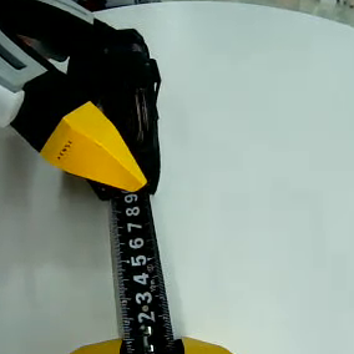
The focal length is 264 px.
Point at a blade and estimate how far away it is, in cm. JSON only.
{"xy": [135, 267], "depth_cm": 12.4}
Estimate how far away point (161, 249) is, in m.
0.153
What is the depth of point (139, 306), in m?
0.115
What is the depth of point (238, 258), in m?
0.146
